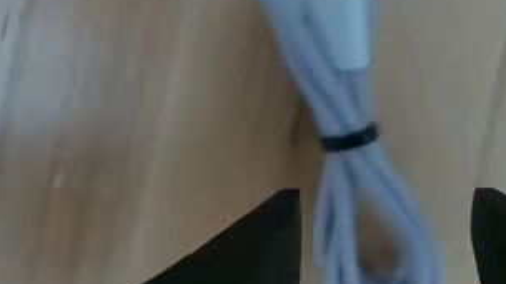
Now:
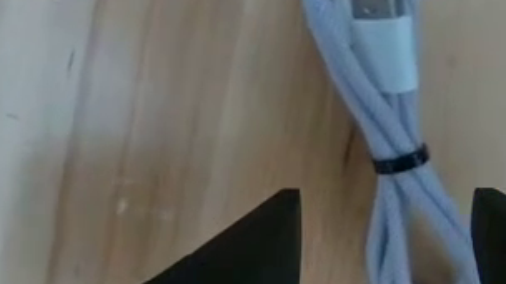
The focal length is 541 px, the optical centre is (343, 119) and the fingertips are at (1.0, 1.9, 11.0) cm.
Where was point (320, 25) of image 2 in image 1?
out of view
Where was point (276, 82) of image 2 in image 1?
[224, 55]
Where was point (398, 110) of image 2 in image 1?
[349, 87]
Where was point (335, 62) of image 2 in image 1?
[286, 35]
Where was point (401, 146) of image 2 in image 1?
[351, 124]
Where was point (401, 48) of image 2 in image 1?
[354, 25]
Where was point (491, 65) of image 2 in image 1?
[440, 50]
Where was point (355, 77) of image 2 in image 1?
[306, 51]
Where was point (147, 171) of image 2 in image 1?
[86, 145]
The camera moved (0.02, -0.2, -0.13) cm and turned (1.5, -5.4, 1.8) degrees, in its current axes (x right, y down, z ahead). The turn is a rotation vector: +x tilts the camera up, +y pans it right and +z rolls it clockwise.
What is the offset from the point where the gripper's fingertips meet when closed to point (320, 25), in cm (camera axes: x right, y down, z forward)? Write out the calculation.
In image 1: out of view, so can't triangulate
Depth ≈ 12.5 cm
Right of the camera = (x - centre x) × depth / focal length = (320 - 343) × 12.5 / 541 = -0.5 cm
Down from the camera = (y - centre y) × depth / focal length = (25 - 119) × 12.5 / 541 = -2.2 cm
Offset = (right, down, depth) - fingertips = (-0.5, -2.2, 12.5) - (1.0, 1.9, 11.0) = (-1.5, -4.1, 1.5) cm
Is that point where the fingertips would close? no
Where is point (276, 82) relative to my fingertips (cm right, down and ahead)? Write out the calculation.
In image 1: (224, 55)
Lens distortion: small
Without the rotation = (224, 55) rotated by (-1.5, 5.4, -1.8) degrees = (275, 73)
Shift in y = 73 - 82 = -9 px, too small to triangulate
Depth ≈ 13.6 cm
Right of the camera = (x - centre x) × depth / focal length = (276 - 343) × 13.6 / 541 = -1.7 cm
Down from the camera = (y - centre y) × depth / focal length = (82 - 119) × 13.6 / 541 = -0.9 cm
Offset = (right, down, depth) - fingertips = (-1.7, -0.9, 13.6) - (1.0, 1.9, 11.0) = (-2.7, -2.8, 2.6) cm
Is that point where the fingertips would close? no
